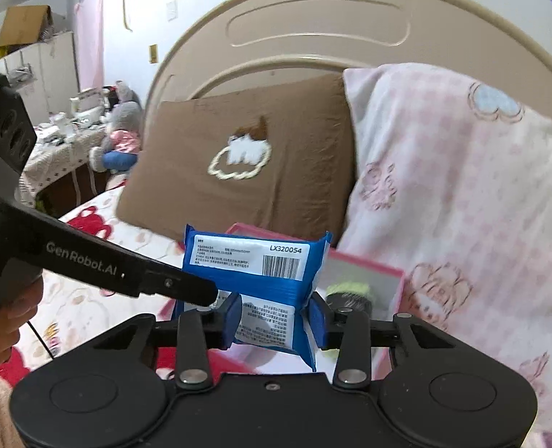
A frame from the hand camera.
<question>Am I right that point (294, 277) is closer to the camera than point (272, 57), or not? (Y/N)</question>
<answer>Y</answer>
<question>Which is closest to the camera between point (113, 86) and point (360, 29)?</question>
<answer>point (360, 29)</answer>
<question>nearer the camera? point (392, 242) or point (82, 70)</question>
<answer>point (392, 242)</answer>
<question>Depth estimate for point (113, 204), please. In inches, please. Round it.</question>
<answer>approximately 29 inches</answer>
